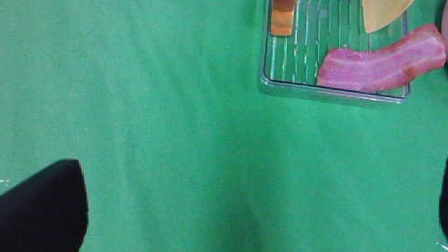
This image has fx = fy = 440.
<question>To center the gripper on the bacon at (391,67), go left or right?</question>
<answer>right</answer>
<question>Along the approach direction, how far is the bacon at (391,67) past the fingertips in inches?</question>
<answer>about 11 in</answer>
